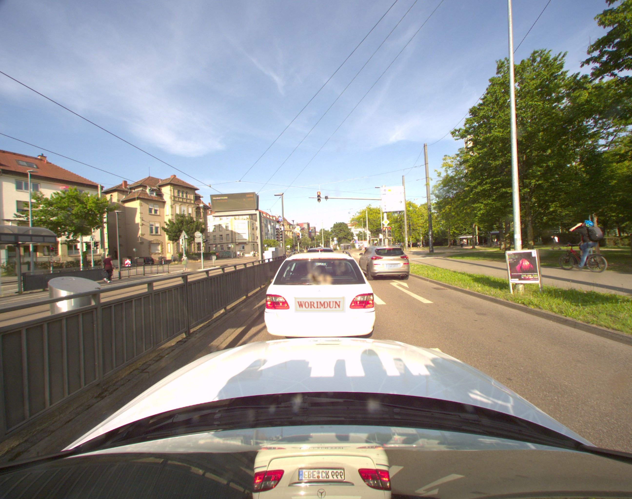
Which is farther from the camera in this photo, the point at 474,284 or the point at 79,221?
the point at 79,221

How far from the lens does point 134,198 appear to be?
44227 mm

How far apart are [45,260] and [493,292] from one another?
160 ft

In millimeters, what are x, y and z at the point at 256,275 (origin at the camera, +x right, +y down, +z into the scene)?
(-2039, 878, 7565)

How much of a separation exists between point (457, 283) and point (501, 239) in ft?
87.3

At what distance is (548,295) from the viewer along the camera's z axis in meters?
5.91

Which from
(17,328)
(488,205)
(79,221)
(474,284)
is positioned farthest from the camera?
(79,221)

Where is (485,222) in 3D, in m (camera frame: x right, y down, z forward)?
(11.51, -1.78, 16.49)

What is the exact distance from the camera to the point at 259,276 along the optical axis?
7.87 m

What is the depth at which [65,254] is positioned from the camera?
33.3 m

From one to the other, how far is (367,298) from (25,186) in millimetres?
52365

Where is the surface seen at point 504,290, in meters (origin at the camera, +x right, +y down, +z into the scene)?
(5.37, 1.23, 6.88)

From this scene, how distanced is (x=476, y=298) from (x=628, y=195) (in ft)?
22.7

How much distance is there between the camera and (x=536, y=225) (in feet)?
51.1

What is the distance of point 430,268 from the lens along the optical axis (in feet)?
44.3

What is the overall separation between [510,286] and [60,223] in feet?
136

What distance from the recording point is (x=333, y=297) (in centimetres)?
344

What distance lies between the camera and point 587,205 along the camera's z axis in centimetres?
1083

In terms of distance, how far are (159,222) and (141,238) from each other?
4588 mm

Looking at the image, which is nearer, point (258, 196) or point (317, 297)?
point (317, 297)

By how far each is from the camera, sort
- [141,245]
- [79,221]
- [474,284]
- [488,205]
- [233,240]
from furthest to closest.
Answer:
1. [233,240]
2. [141,245]
3. [79,221]
4. [488,205]
5. [474,284]

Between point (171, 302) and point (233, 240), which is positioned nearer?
point (171, 302)

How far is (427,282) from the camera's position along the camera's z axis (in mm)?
10310
